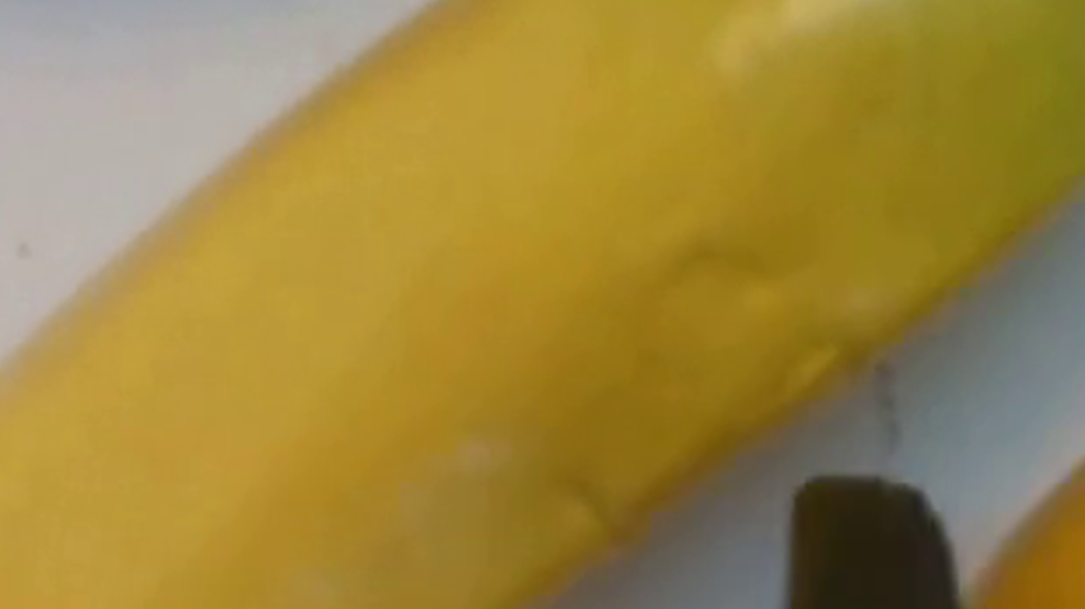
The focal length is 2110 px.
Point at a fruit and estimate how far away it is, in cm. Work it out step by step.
Pixel: (642, 183)
Opposite edges: (263, 141), (613, 545)
Size in the image = sqrt((613 - 263)**2 + (545 - 141)**2) = 535 px
Real size ~ 3.2 cm
Depth = focal length * real size / size in the image = 2110 * 3.2 / 535 = 12.6 cm
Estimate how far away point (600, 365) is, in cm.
11.9
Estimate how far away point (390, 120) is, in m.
0.121
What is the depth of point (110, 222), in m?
0.162
